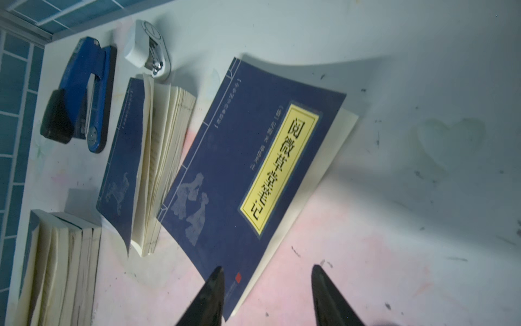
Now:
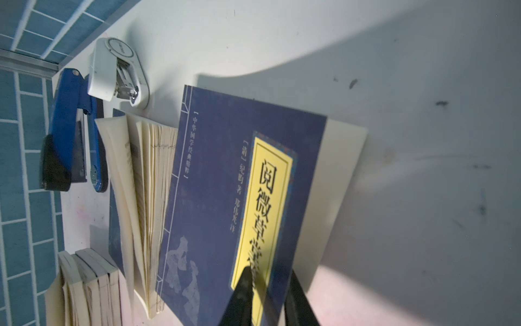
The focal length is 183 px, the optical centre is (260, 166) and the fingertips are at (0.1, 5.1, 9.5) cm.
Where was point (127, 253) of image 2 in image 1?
[138, 185]
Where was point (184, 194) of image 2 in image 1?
[211, 139]
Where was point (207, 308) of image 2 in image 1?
[209, 229]
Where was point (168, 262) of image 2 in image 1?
[178, 193]
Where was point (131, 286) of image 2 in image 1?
[131, 221]
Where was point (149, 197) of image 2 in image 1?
[165, 144]
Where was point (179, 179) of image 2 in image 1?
[209, 127]
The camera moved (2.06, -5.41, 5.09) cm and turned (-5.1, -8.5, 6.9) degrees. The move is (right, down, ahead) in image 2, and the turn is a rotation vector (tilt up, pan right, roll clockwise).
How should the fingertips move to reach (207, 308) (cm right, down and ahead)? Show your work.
Same point in image 1: (209, 229)
Lens distortion: small
Without the rotation = (209, 229) rotated by (5.1, 8.5, -6.9) degrees = (245, 214)
Disparity in y = 214 - 308 = -94 px
Pixels from centre = 214 - 166 = 48 px
Depth = (focal length * move down - pixels from centre * move ahead) / disparity = (183 * (-5.41) - 48 * 5.09) / (-94) = (-990.03 - 244.32) / (-94) = -1234.35 / (-94) = 13.1 cm
Right of the camera ~ -3.8 cm
Down from the camera ~ 9.5 cm
From the fingertips = (right, down, depth) - fingertips = (-3.8, 9.5, 13.1) - (0.1, 5.1, 9.5) = (-3.9, 4.4, 3.6) cm
Between the fingers? no
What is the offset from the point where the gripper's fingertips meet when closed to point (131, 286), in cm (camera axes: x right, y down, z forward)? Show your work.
Same point in image 1: (131, 221)
Lens distortion: small
Without the rotation = (131, 221) rotated by (5.1, 8.5, -6.9) degrees = (176, 212)
Disparity in y = 212 - 286 = -74 px
Pixels from centre = 212 - 166 = 46 px
Depth = (focal length * move down - pixels from centre * move ahead) / disparity = (183 * (-5.41) - 46 * 5.09) / (-74) = (-990.03 - 234.14) / (-74) = -1224.17 / (-74) = 16.5 cm
Right of the camera ~ -11.6 cm
Down from the camera ~ 10.1 cm
From the fingertips = (right, down, depth) - fingertips = (-11.6, 10.1, 16.5) - (0.1, 5.1, 9.5) = (-11.7, 5.0, 7.0) cm
Between the fingers? no
